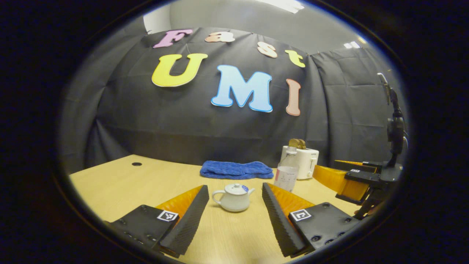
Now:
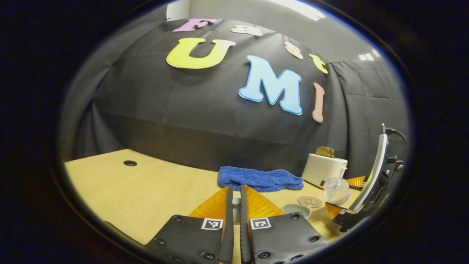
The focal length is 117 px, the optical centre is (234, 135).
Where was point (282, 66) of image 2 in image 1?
[252, 69]
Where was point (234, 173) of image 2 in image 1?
[213, 165]
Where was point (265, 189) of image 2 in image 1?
[235, 177]
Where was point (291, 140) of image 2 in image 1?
[264, 136]
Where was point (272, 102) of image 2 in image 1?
[241, 105]
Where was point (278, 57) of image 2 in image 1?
[249, 60]
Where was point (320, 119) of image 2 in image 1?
[296, 113]
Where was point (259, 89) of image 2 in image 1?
[229, 95]
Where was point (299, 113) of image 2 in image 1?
[270, 110]
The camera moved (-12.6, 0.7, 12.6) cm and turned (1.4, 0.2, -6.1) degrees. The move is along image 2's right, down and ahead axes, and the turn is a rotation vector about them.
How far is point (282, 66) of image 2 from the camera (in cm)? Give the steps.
In image 1: (252, 69)
Lens distortion: too large to triangulate
Depth ≈ 57.6 cm
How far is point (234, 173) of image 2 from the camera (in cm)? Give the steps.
In image 1: (213, 165)
Lens distortion: too large to triangulate
Depth ≈ 44.7 cm
